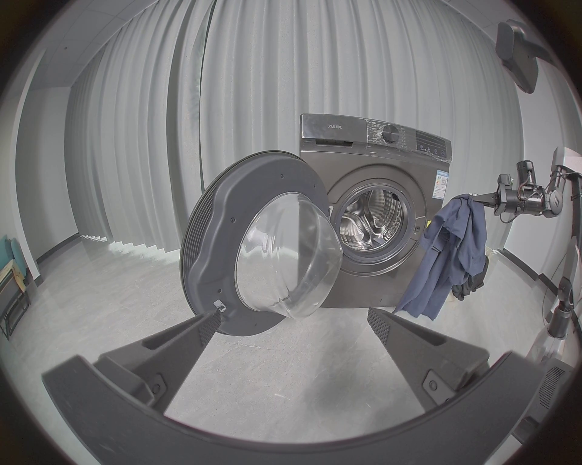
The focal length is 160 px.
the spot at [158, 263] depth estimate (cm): 104
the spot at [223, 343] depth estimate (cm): 56
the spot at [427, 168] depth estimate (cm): 44
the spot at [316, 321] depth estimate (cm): 69
